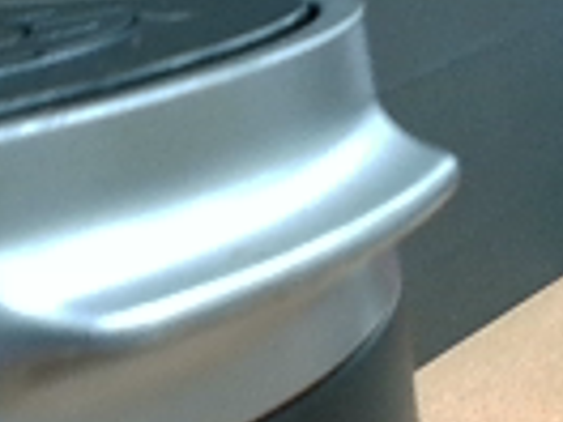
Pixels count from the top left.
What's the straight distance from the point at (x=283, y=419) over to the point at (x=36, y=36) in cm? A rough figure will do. 6 centimetres
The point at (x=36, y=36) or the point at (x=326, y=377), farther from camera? The point at (x=36, y=36)
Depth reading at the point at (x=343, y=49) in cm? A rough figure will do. 14 centimetres
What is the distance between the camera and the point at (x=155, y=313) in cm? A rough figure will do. 11 centimetres
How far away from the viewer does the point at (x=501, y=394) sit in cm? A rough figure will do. 77 centimetres
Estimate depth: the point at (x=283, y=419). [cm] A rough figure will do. 13 centimetres
